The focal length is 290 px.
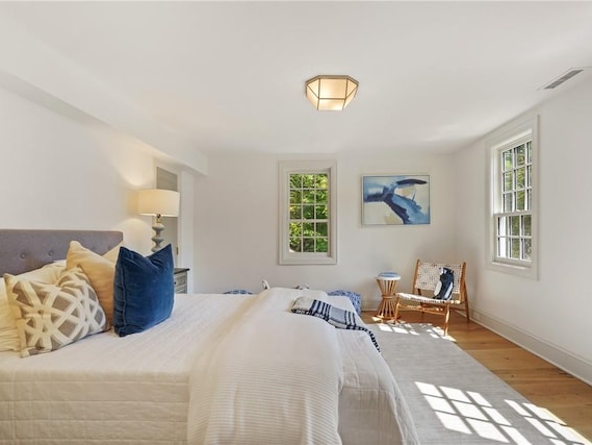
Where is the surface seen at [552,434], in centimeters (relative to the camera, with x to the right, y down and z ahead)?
(149, 122, 163)

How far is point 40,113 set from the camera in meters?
2.11

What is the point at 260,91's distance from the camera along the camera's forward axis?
2.42m

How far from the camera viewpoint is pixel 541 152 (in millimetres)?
2647

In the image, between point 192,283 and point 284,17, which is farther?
point 192,283

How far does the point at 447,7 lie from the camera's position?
1.46 m

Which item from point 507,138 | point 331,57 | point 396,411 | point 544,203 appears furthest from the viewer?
point 507,138

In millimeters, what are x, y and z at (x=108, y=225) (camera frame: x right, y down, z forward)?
(-1721, 29, 2789)

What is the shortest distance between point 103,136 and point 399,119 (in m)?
2.83

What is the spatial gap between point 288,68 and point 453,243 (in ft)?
12.0

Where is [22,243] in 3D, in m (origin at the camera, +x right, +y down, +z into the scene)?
(-1.67, 0.13, 1.87)

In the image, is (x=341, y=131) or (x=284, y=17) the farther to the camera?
(x=341, y=131)

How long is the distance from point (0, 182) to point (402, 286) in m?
4.40

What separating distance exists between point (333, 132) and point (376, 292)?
243cm

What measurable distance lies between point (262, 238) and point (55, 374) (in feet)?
11.2

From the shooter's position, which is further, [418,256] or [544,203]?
[418,256]

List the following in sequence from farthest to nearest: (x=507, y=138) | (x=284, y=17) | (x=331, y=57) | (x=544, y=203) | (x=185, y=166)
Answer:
(x=185, y=166), (x=507, y=138), (x=544, y=203), (x=331, y=57), (x=284, y=17)

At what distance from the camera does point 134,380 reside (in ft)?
3.68

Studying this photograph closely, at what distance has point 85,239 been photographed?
236cm

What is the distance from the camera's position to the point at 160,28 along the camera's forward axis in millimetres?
1690

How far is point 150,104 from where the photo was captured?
106 inches

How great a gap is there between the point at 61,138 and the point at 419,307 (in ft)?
12.9

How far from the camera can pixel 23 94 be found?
1942 millimetres
